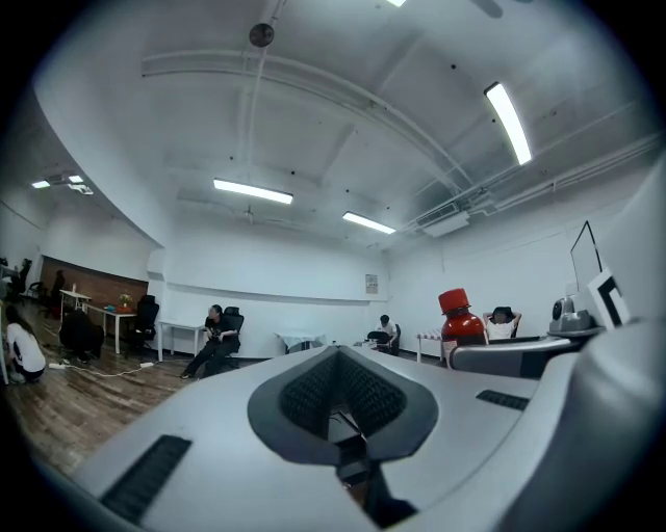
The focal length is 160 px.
1. what depth is point (241, 283) at
Round it. Answer in a sentence.
It's 3.2 m away.
2. how far apart point (241, 283) and point (423, 350)
Round it. Tell me briefly.
Looks like 4.7 m.
3. What's the length of the vector from point (280, 145) to point (419, 168)? Round it. Tell me briefly.
Around 2.4 m, point to point.
4. Depth estimate for point (280, 145), please. Round it. Answer in a sentence.
I'd estimate 2.0 m.
5. what is distance of point (352, 334) to the camera
Round it. Tell me briefly.
Around 4.1 m.
